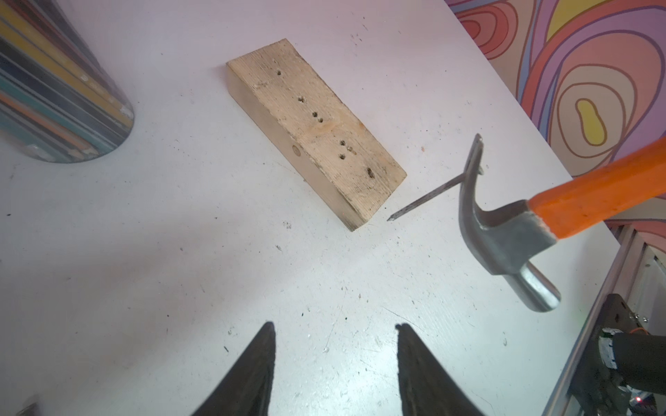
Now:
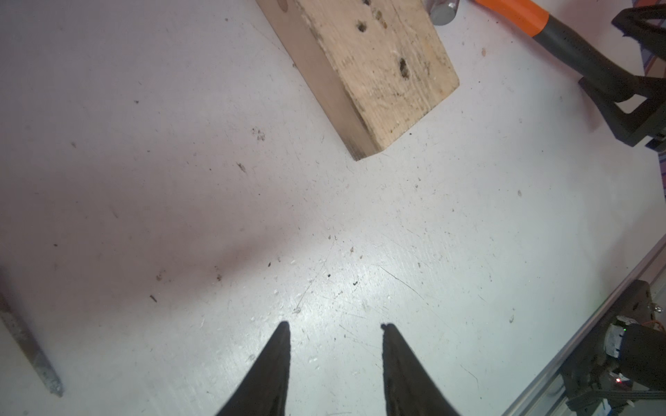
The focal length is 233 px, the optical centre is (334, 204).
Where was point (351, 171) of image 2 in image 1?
[349, 239]
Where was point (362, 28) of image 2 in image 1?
[343, 157]
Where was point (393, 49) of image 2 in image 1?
[362, 164]
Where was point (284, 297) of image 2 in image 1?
[315, 339]
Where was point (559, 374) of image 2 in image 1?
[572, 396]
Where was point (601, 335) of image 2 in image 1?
[595, 349]
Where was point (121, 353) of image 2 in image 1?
[205, 395]
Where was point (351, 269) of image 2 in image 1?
[362, 311]
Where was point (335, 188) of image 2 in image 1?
[340, 252]
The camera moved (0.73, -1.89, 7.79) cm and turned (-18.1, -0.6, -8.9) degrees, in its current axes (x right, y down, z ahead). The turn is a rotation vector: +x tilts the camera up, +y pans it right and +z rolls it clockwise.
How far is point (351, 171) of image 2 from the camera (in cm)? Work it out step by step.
In image 1: (349, 239)
Lens distortion: small
Without the rotation = (349, 239) rotated by (18.1, 0.6, 8.9) degrees = (352, 167)
Disparity in y = 167 - 171 = -4 px, too small to triangulate
Depth ≈ 17.5 cm
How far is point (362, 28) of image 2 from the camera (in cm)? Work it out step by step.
In image 1: (343, 157)
Lens distortion: small, but non-square pixels can throw off triangulation
Depth ≈ 13.8 cm
